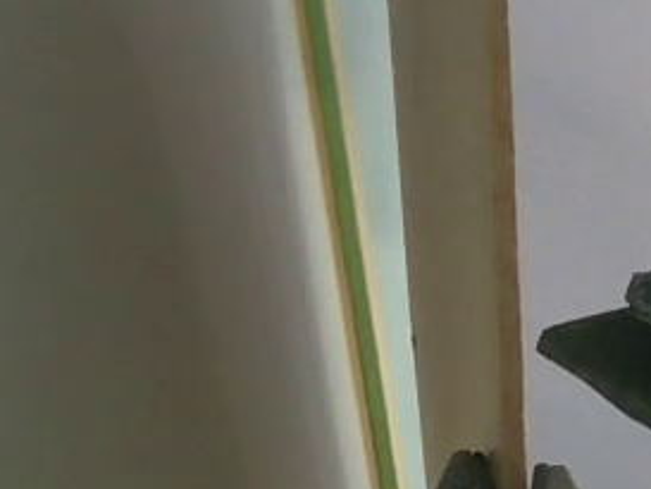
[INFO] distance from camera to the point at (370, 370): 18.9 inches.
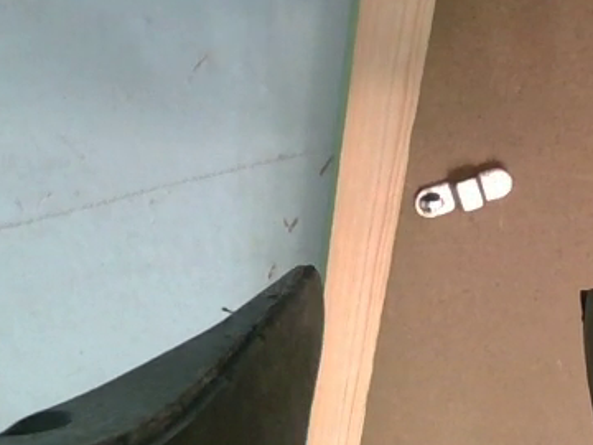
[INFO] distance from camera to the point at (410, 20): 6.0 inches.
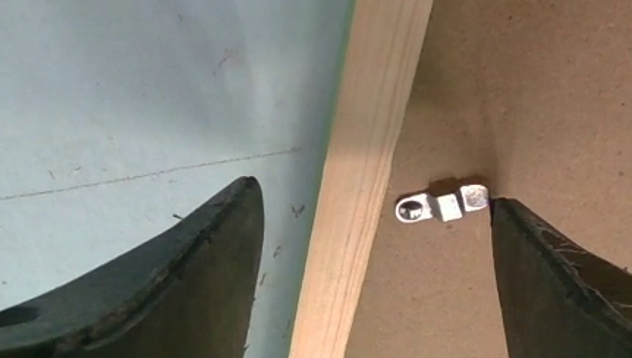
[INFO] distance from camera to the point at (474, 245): 6.9 inches.
